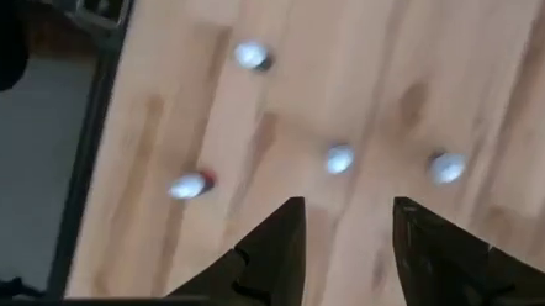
The surface at x=382, y=59 lies at roughly 29.7 centimeters from the camera.
Out of the surface at x=499, y=206 and the surface at x=114, y=46, closest to the camera is the surface at x=499, y=206.
The z-distance from the camera to the surface at x=453, y=183 is 28.5 centimeters.
The range from the camera to the surface at x=344, y=181 is 30.8 centimeters.
The range from the camera to the surface at x=300, y=16 is 31.4 centimeters.
The surface at x=499, y=206 lies at a distance from the surface at x=382, y=59 of about 13.8 centimeters.
